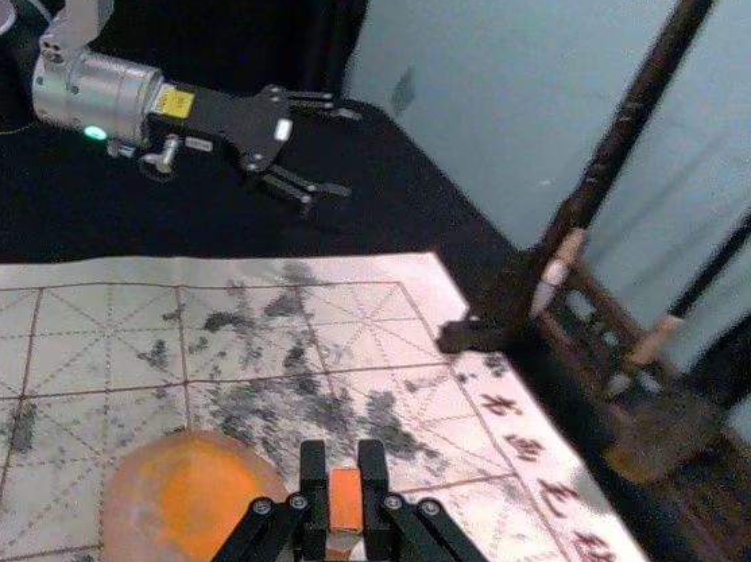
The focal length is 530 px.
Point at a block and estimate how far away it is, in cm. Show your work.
Pixel: (347, 503)
Endpoints: (345, 468), (345, 531)
Apparent span = 531 - 468 = 63 px
Actual span ~ 1.6 cm
Depth = focal length * actual span / apparent span = 530 * 1.6 / 63 = 13.5 cm
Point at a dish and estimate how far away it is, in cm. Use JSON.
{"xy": [132, 535], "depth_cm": 26.2}
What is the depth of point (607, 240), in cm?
46.4
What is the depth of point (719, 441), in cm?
25.2
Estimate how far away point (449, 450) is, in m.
0.348
